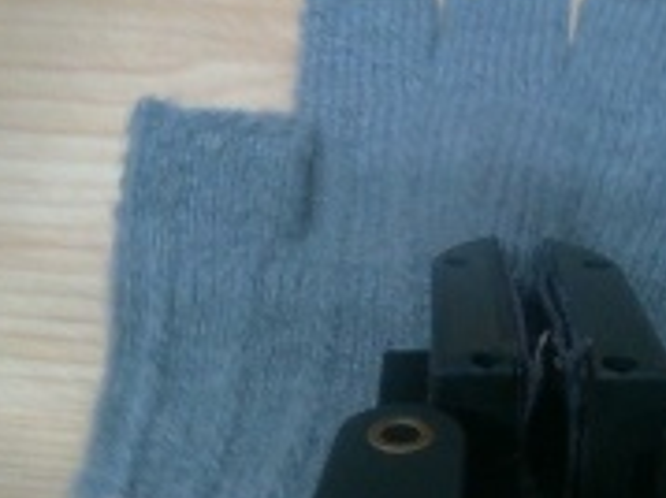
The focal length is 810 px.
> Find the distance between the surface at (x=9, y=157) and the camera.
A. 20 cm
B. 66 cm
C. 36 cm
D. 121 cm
A. 20 cm
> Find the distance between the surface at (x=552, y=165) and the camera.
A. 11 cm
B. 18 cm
A. 11 cm
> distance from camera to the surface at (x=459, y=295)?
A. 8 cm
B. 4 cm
A. 8 cm
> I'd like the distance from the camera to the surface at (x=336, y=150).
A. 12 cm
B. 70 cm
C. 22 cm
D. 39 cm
A. 12 cm
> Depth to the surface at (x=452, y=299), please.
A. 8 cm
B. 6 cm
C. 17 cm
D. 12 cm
A. 8 cm
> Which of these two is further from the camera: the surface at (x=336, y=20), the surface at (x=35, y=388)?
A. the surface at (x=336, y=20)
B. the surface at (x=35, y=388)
B. the surface at (x=35, y=388)
